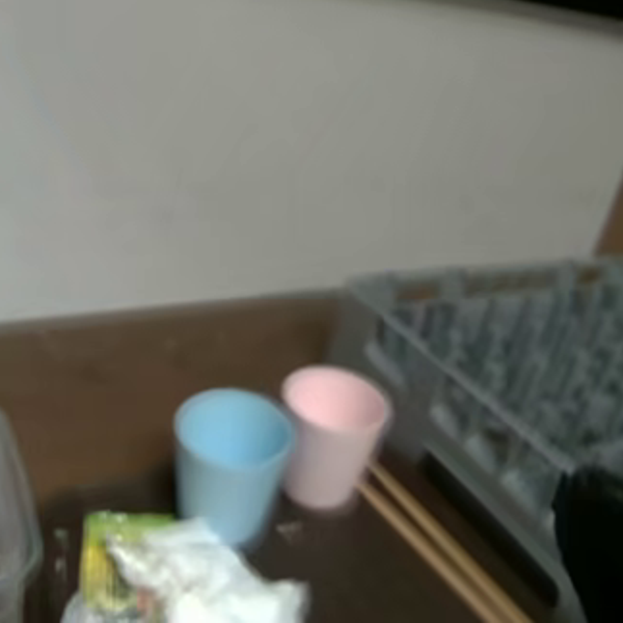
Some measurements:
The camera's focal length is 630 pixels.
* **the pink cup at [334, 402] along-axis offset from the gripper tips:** 32 cm
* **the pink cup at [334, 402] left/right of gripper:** right
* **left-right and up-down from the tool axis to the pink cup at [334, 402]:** right 5 cm; down 22 cm
